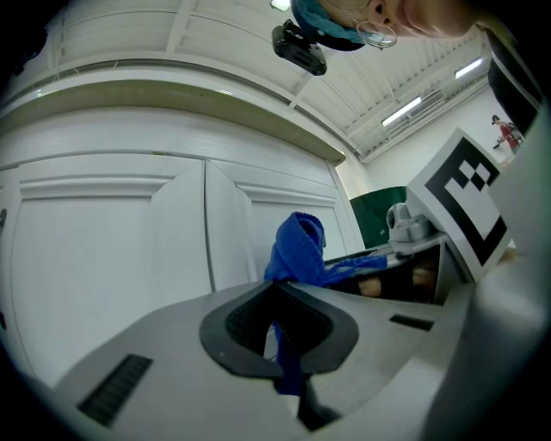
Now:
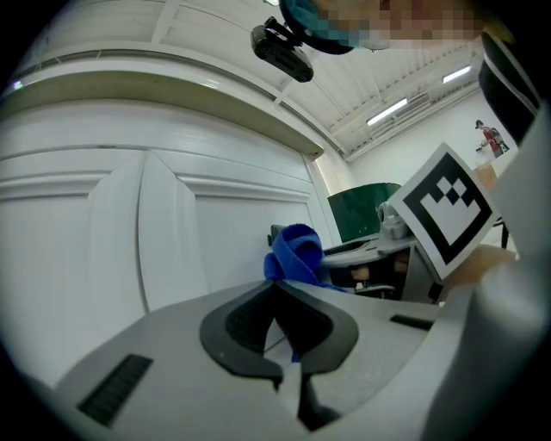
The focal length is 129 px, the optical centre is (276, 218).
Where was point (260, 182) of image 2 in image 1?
[296, 189]
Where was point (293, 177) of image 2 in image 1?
[320, 184]
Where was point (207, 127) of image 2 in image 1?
[248, 140]
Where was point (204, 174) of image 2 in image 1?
[254, 183]
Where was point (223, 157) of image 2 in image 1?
[265, 167]
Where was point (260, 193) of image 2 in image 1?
[296, 199]
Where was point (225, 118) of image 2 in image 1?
[260, 131]
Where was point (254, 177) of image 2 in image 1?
[291, 184]
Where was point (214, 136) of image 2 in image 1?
[255, 148]
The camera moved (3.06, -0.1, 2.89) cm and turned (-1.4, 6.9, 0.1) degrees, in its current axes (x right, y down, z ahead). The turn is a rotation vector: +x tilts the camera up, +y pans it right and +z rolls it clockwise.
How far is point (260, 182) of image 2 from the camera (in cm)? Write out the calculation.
In image 1: (296, 189)
Lens distortion: small
Without the rotation = (296, 189) rotated by (1.4, -6.9, -0.1) degrees = (280, 186)
Disparity in x = 280 - 260 = 20 px
Pixels from centre = 280 - 276 = 4 px
Depth = (focal length * move right - pixels from centre * move ahead) / disparity = (129 * 3.06 - 4 * 2.89) / 20 = (394.74 - 11.56) / 20 = 383.18 / 20 = 19.2 cm
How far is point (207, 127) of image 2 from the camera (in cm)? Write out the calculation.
In image 1: (248, 140)
Lens distortion: too large to triangulate
Depth by eye ≈ 15.4 cm
